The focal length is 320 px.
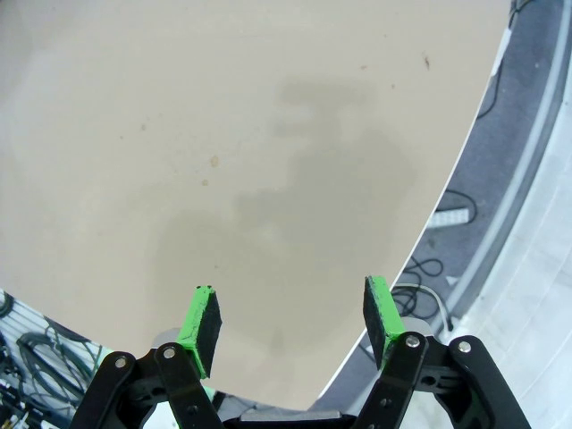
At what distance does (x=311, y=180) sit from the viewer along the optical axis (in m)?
0.300

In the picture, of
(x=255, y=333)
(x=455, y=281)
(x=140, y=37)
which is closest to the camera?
(x=140, y=37)

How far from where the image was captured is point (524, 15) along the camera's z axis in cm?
95.2

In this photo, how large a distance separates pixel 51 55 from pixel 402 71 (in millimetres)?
361

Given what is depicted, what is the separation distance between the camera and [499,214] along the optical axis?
48.45 inches

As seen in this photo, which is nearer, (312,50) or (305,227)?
(312,50)

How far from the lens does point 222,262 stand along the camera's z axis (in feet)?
1.071

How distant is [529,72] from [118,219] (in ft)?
5.215

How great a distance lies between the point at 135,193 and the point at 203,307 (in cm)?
22.4

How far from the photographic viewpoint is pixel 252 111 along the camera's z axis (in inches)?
10.96

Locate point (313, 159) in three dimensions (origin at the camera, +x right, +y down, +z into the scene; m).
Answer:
(0.025, -0.056, 0.294)

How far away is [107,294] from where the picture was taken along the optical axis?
0.339 metres

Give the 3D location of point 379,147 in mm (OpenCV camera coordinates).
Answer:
(87, -68, 291)

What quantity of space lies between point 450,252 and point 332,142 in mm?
1231

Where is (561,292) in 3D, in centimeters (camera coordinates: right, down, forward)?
(99.5, 26.0, 84.5)

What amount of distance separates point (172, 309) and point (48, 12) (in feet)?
1.222

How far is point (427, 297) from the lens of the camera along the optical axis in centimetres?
135.5

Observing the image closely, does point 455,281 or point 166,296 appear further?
point 455,281

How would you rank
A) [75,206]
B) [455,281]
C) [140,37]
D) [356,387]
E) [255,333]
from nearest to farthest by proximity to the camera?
[140,37], [75,206], [255,333], [455,281], [356,387]

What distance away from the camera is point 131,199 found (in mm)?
302

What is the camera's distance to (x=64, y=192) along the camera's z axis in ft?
0.975

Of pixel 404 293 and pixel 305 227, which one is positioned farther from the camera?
pixel 404 293

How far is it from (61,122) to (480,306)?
1.584 meters
